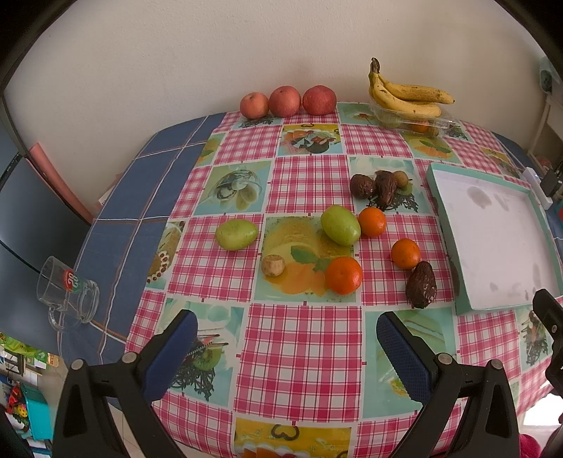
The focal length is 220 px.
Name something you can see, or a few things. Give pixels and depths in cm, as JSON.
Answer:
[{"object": "small brown nut-like fruit", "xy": [273, 265], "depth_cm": 23.6}, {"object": "dark wrinkled fruit", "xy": [421, 284], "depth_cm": 19.0}, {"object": "tray", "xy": [461, 303], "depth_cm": 17.9}, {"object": "orange", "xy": [343, 275], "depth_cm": 21.0}]

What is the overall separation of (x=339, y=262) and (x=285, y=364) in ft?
0.39

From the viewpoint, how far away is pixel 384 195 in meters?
0.26

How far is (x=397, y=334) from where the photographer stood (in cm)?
8.2

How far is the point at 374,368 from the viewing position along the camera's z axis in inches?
7.07

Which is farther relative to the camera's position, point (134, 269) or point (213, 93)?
point (213, 93)

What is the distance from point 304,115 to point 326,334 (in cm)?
46.2

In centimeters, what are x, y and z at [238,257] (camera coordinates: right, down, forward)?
(-6.0, 1.2, 27.2)

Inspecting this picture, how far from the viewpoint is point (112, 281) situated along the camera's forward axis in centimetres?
28.4

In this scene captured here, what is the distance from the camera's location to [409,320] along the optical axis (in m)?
0.20

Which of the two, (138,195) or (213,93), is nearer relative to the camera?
(138,195)

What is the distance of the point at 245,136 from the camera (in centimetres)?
41.1

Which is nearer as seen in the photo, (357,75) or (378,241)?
(378,241)

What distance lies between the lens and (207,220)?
311 millimetres

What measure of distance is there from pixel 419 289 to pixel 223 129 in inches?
19.96

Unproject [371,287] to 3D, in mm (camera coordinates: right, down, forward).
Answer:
(97, 44, 227)

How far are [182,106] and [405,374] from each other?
2.428 ft

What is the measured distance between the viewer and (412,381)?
6.4cm
